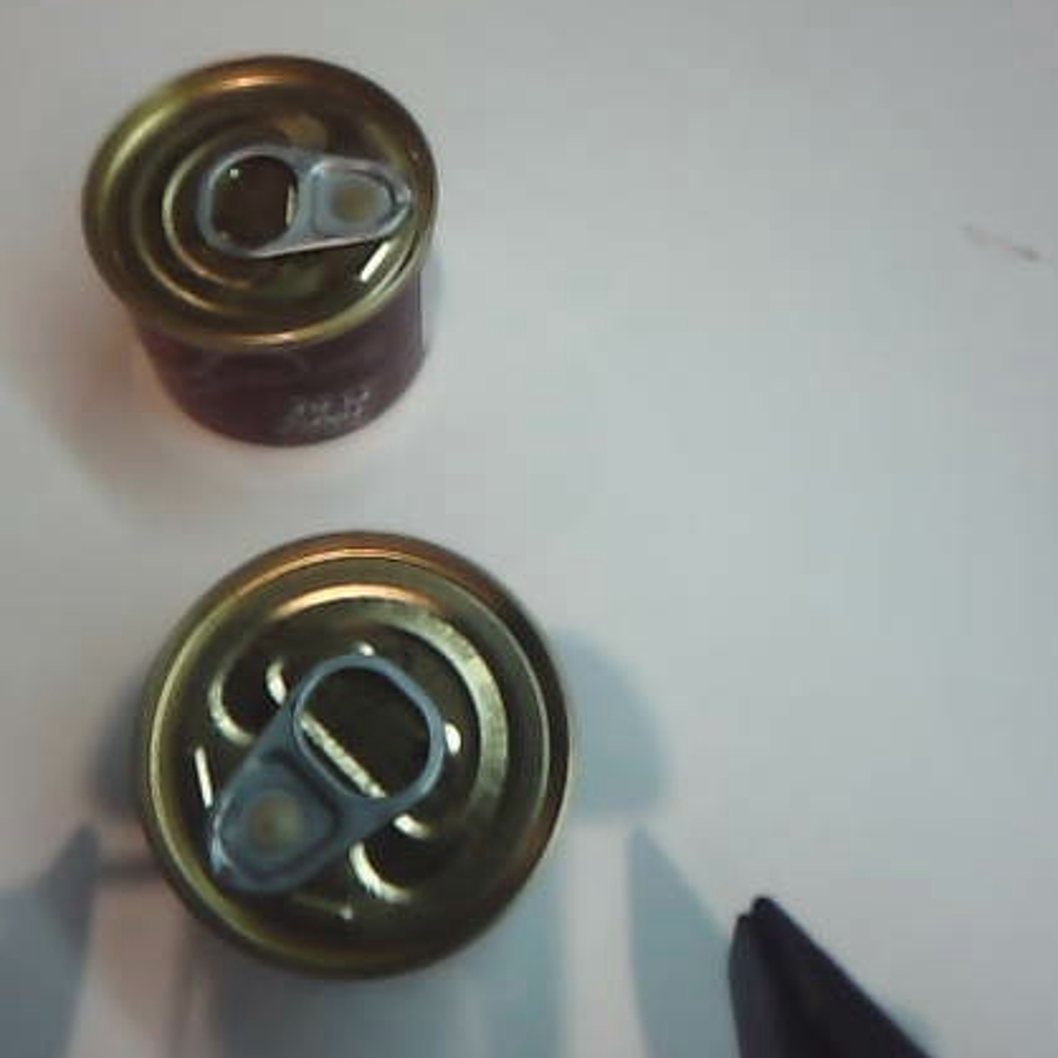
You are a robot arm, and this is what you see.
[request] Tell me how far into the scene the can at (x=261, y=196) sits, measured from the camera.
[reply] 182 millimeters
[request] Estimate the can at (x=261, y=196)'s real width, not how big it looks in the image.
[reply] 53 millimeters
